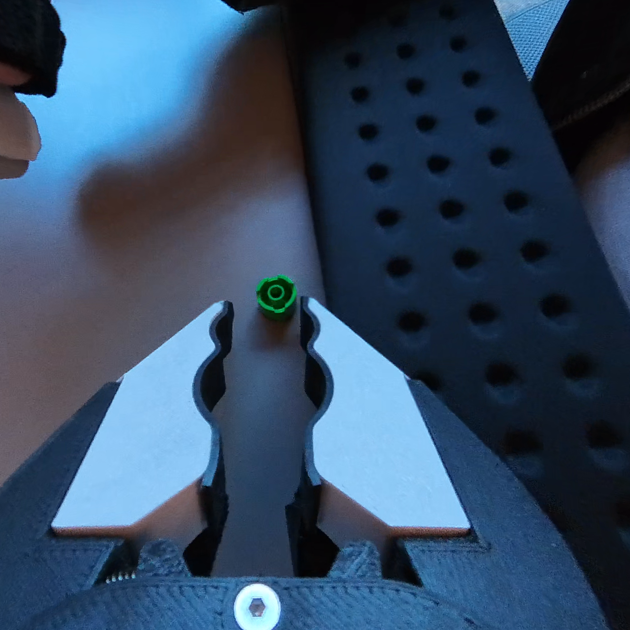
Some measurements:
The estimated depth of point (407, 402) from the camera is 9.0 cm.
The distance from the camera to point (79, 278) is 16.8 cm.
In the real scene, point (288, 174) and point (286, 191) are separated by 1.0 cm, point to point.
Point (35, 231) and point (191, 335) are 13.0 cm apart.
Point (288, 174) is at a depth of 19.0 cm.
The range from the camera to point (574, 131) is 25.4 cm.
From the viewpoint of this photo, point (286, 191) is 18.6 cm away.
